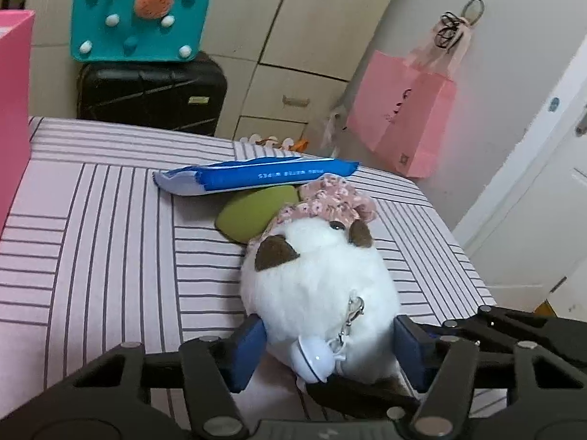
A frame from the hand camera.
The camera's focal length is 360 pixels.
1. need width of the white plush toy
0.071 meters
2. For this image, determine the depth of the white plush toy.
0.146 meters
